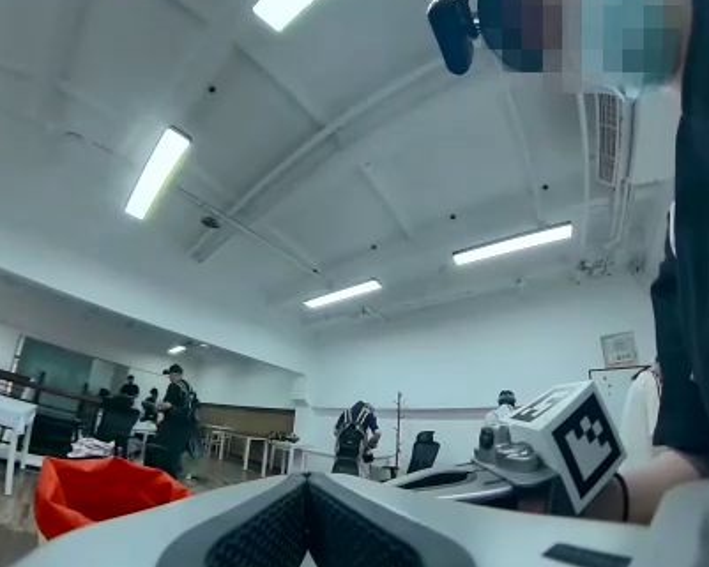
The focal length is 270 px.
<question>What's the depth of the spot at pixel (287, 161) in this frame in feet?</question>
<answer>8.5 feet</answer>
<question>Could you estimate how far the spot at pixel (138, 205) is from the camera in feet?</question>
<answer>6.7 feet</answer>
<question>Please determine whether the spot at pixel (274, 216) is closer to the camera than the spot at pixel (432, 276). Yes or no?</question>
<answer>yes</answer>
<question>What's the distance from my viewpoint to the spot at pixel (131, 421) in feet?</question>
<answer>6.2 feet</answer>
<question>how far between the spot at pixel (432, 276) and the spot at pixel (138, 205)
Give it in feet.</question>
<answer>12.2 feet</answer>
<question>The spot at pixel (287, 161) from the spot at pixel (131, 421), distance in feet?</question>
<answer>10.3 feet</answer>
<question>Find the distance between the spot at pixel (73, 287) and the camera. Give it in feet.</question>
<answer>7.3 feet</answer>
